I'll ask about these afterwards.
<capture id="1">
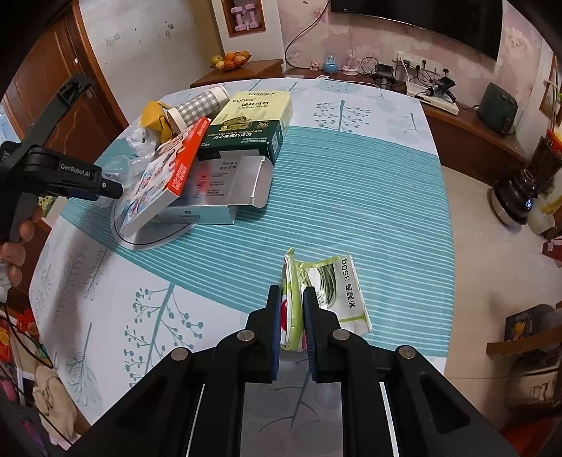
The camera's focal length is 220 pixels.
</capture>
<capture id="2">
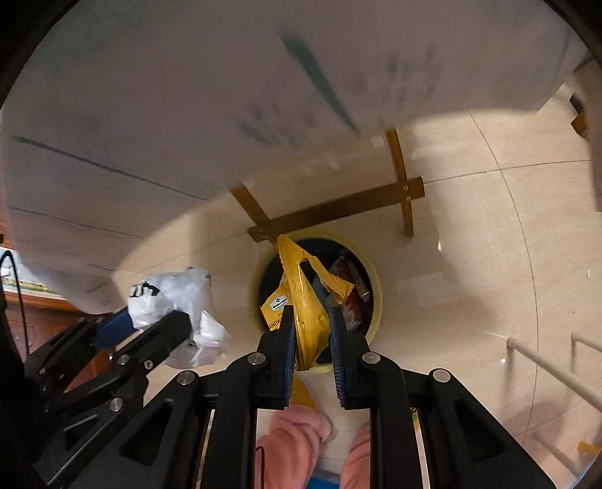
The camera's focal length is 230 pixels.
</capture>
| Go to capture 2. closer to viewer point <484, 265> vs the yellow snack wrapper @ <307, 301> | the yellow snack wrapper @ <307, 301> |
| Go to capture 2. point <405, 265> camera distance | 22.4 inches |
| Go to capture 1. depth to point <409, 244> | 6.2 inches |
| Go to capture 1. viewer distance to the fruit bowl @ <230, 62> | 37.5 inches |
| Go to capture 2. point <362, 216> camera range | 24.9 inches |
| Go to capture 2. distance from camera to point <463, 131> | 20.9 inches |
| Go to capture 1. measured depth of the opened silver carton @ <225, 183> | 7.0 inches |
